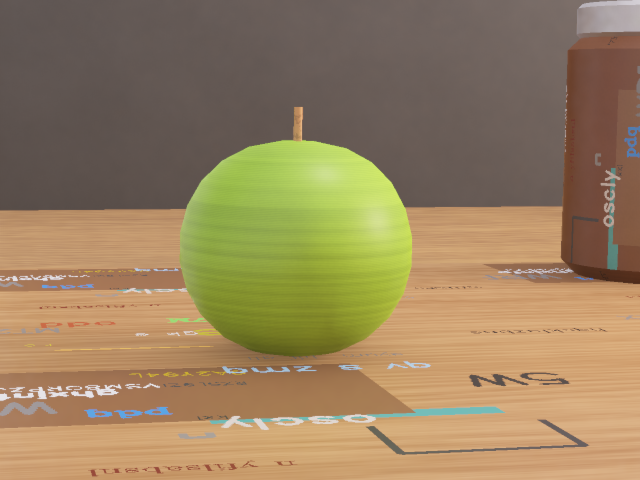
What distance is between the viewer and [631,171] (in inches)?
23.84

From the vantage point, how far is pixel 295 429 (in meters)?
0.344

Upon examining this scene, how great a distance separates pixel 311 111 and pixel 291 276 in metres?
0.600

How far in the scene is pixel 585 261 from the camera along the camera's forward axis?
2.050 feet

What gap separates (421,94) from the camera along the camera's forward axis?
1017mm

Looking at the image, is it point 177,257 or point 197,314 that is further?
point 177,257

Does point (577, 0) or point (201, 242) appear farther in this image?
point (577, 0)

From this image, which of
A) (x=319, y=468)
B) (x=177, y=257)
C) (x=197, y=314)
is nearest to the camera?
(x=319, y=468)

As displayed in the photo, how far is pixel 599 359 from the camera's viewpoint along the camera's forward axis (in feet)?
1.444

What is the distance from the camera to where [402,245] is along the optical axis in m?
0.423

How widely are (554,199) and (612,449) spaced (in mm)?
736

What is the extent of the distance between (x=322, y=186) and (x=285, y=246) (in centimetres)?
2.1

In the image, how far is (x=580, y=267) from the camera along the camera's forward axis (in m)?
0.630

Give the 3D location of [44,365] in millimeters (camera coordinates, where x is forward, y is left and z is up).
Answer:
(416, 79, -36)

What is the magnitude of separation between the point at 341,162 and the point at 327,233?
0.082 ft

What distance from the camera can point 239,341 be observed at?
425 millimetres

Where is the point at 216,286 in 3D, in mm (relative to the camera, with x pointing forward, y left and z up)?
(414, 29, -13)

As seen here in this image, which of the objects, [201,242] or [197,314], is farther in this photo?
[197,314]

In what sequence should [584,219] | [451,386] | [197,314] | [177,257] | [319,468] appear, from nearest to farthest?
[319,468], [451,386], [197,314], [584,219], [177,257]

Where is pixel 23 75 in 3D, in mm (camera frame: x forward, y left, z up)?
(939, 191, 106)

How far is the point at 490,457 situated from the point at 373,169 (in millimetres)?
129

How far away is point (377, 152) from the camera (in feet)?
3.321

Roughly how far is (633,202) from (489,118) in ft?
1.420
